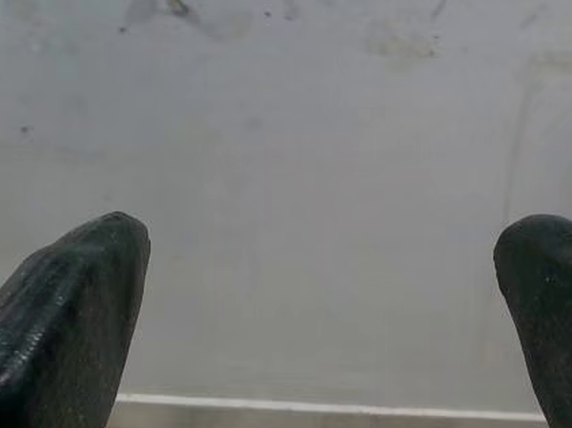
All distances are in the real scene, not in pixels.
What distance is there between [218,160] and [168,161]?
8.8cm

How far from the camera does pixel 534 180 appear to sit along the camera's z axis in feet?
3.216

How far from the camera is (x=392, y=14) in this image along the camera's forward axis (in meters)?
0.878

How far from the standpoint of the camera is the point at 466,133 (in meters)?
0.947

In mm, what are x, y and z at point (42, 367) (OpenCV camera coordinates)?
(-27, 17, 61)

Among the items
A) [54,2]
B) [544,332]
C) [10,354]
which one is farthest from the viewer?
[54,2]

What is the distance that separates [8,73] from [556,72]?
911 millimetres

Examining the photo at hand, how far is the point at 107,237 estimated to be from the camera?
83mm

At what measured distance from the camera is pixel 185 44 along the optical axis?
2.904ft

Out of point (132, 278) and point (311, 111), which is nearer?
point (132, 278)

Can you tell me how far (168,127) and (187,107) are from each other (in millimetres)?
49

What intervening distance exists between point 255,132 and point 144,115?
0.627 feet

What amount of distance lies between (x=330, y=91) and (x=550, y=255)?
0.860m

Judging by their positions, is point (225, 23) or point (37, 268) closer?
point (37, 268)

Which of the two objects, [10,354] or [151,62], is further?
[151,62]

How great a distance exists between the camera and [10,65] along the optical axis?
2.921ft

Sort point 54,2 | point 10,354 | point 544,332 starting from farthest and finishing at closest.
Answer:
point 54,2
point 544,332
point 10,354

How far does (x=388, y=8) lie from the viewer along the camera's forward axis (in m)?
0.876

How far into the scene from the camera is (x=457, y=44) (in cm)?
89.6

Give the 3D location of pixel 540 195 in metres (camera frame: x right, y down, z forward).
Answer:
(0.455, -0.033, 0.991)

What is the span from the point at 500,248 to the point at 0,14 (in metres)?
0.967

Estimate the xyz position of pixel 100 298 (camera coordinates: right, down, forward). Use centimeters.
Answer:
(-2.6, 1.2, 7.7)

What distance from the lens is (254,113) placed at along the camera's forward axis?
0.927 m
